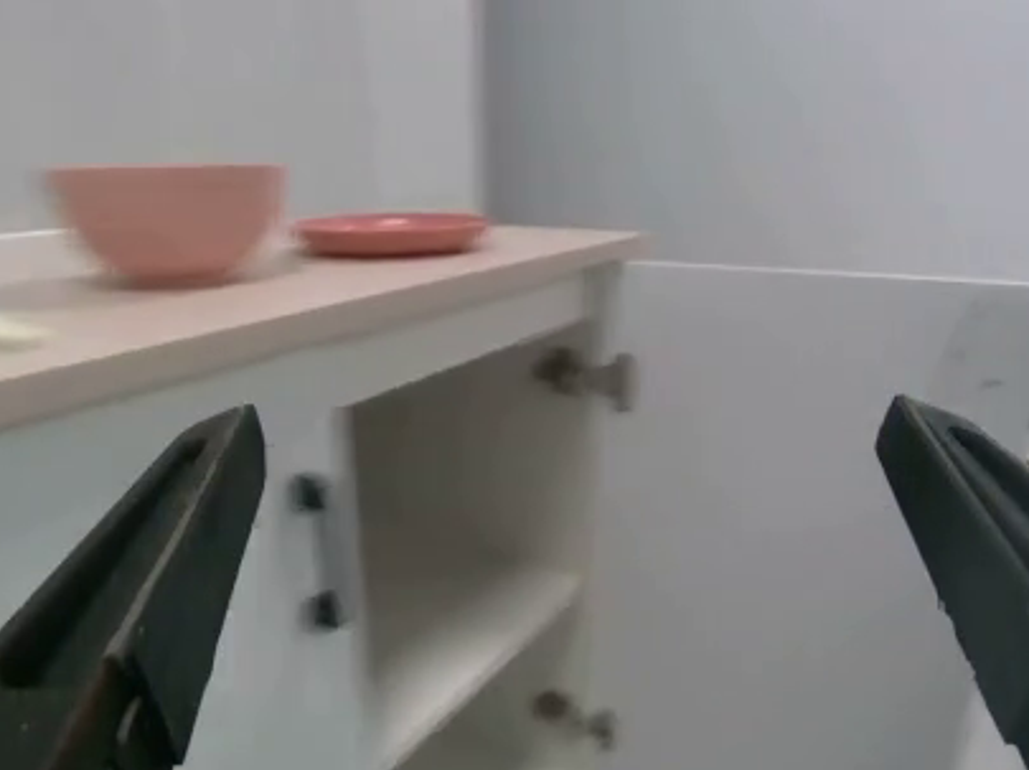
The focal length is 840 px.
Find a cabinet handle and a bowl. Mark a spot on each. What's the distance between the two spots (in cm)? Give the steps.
Cabinet handle: pixel (323, 608), depth ≈ 53.9 cm
Bowl: pixel (171, 219), depth ≈ 51.3 cm
Gap in the image plane ≈ 26.0 cm
Depth gap = 53.9 − 51.3 = 2.6 cm
Straight-line distance = √(gap in the image plane² + depth gap²) = √(26.0² + 2.6²) = 26.1 cm
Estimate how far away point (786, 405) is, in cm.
79.6
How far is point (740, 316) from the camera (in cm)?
79.0
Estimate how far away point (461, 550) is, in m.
0.983
